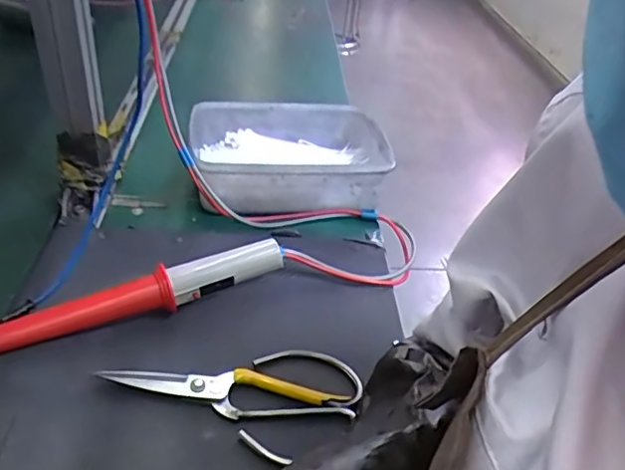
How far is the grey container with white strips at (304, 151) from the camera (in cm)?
67.3
